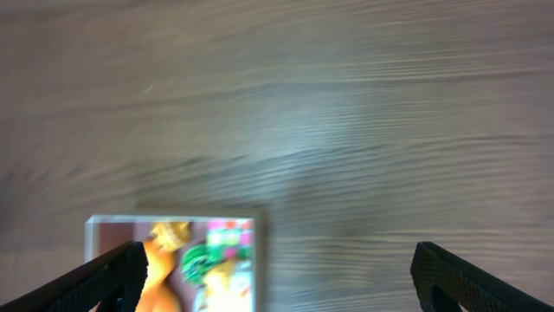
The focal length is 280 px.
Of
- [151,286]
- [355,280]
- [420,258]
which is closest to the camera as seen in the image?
[420,258]

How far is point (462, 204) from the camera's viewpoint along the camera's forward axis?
14.72 inches

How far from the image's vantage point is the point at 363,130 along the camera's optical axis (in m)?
0.391

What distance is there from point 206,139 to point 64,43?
0.280m

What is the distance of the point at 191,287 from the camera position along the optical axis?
1.300 feet

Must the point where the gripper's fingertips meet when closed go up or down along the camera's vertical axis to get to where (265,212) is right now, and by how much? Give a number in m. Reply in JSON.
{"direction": "down", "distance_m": 0.047}

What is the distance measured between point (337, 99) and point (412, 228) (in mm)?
204

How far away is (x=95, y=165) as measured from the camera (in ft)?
1.384

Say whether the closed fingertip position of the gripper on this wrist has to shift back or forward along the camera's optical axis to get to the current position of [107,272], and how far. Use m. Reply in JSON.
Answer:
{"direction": "back", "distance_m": 0.020}

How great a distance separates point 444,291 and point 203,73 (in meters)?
0.403

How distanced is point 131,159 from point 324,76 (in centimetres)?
30.9

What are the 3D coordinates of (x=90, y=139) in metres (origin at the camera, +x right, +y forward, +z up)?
(-0.281, 0.425, 0.024)

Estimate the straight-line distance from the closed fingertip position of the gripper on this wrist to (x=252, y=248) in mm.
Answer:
246

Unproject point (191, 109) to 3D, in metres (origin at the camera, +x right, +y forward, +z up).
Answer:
(-0.122, 0.414, 0.067)

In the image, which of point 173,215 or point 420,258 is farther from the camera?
point 173,215

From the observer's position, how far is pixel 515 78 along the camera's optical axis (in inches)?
14.85

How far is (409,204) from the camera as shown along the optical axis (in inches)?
14.95

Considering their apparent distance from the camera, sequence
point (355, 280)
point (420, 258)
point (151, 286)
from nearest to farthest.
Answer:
point (420, 258) → point (151, 286) → point (355, 280)

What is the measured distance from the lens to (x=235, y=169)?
1.323ft

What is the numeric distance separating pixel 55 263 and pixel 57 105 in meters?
0.240

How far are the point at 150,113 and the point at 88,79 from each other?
0.382 feet

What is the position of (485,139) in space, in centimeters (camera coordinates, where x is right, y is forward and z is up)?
(28.5, 37.6, 2.1)

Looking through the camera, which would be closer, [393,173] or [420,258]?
[420,258]

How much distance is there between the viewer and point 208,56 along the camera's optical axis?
16.40 inches

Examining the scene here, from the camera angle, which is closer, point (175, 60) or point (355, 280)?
point (355, 280)

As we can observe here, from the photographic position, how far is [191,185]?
407 millimetres

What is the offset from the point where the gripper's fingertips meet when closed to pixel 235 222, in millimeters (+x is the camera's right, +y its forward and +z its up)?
(-47, 247, -47)
